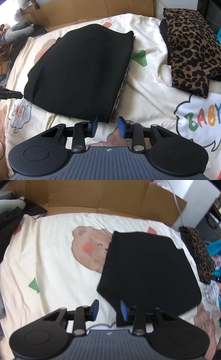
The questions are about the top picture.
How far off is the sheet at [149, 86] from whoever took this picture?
0.207 m.
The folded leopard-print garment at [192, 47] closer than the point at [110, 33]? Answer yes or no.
Yes.
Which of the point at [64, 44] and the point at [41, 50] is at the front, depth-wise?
The point at [64, 44].
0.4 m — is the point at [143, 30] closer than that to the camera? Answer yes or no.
Yes.
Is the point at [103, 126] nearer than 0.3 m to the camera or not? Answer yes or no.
Yes.
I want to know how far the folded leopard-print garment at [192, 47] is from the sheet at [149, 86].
0.151 m.
